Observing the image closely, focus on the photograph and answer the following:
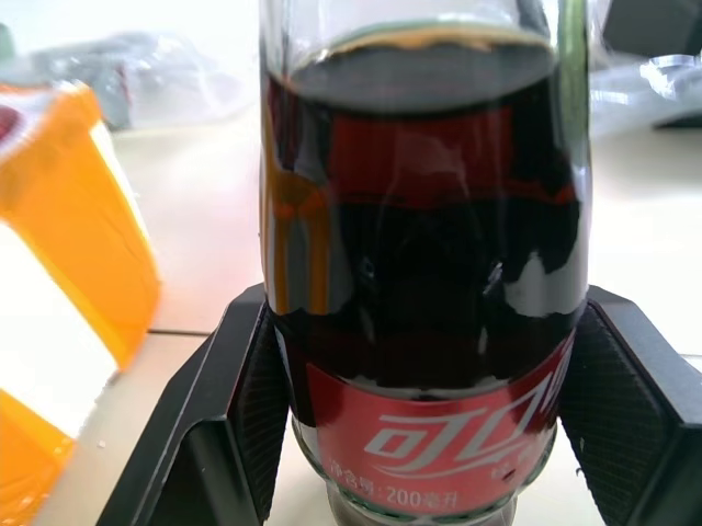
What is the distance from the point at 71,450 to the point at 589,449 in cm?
16.5

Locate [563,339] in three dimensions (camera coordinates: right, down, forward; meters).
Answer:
(0.030, 0.011, 0.061)

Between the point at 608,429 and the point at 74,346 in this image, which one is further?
the point at 74,346

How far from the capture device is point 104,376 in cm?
16.4

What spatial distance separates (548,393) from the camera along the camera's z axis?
0.208ft

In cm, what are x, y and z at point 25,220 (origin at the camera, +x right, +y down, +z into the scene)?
(-9.6, -1.2, 12.7)

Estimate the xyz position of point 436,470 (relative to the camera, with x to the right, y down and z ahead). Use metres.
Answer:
(0.012, 0.030, 0.061)

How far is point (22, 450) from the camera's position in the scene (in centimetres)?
12.8

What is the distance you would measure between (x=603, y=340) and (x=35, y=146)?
158 mm

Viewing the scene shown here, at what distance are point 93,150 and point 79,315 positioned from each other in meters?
0.06

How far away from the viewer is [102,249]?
16.0 cm

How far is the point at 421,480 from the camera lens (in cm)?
6.2

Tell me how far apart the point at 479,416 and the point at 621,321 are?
0.093 feet

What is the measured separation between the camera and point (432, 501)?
0.211 ft

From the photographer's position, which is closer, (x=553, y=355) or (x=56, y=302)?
(x=553, y=355)

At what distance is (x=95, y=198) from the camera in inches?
6.13

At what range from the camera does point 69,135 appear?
14.5 centimetres

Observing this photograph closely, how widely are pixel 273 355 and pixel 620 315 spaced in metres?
0.06

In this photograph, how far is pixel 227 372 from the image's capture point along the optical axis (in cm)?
6.2

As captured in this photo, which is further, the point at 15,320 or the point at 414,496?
the point at 15,320

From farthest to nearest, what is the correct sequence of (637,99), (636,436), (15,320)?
(637,99) > (15,320) > (636,436)

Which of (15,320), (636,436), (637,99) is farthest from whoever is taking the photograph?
(637,99)
